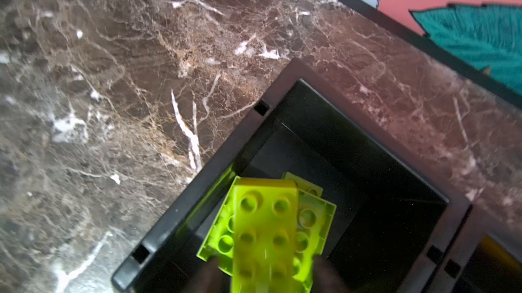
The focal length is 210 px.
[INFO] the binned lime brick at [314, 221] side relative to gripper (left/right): right
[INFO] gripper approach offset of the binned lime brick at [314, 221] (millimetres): 43
